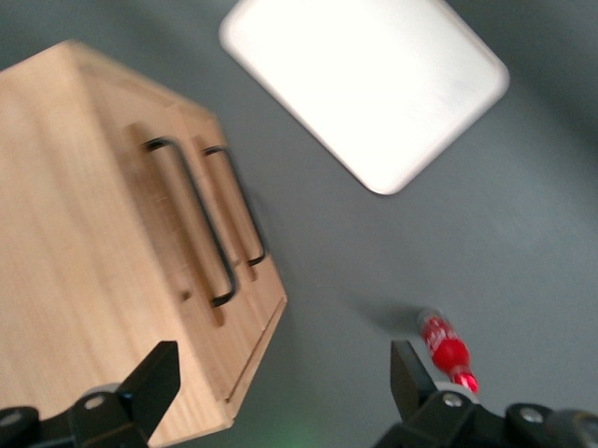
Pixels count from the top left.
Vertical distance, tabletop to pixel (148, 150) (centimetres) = 27.2
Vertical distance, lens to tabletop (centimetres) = 60.3
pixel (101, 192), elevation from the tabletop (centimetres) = 33.3
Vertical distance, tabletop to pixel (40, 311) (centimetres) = 33.3
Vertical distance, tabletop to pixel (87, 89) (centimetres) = 32.6
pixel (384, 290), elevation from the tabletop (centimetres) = 0.0
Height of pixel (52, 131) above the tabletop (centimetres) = 33.2
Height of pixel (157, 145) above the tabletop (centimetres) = 26.3
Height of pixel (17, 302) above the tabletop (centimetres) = 33.2
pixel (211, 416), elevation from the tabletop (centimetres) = 33.8
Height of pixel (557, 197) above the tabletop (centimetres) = 0.0
